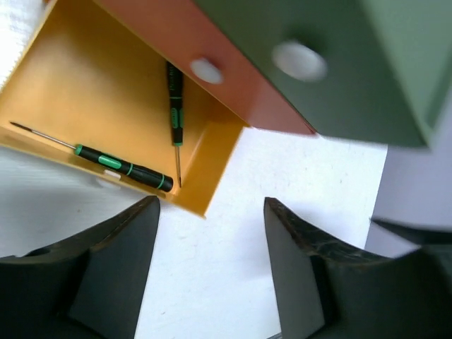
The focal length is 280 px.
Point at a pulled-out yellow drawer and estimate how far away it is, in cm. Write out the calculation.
Location: (87, 85)
Edges: (21, 60), (229, 156)
Size in pixels = sqrt((229 - 21)^2 + (156 - 60)^2) = 229 px
Real size: about 18.8 cm
Depth = focal length * real size / size in pixels = 280 * 18.8 / 229 = 23.0 cm
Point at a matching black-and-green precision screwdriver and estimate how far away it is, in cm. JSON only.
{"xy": [142, 174], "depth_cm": 26.9}
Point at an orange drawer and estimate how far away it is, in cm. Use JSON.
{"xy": [173, 27], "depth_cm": 15.6}
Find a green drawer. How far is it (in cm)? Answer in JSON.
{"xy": [385, 49], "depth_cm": 10.5}
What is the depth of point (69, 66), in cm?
22.8
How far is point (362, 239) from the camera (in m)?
0.672
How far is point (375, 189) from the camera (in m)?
0.659
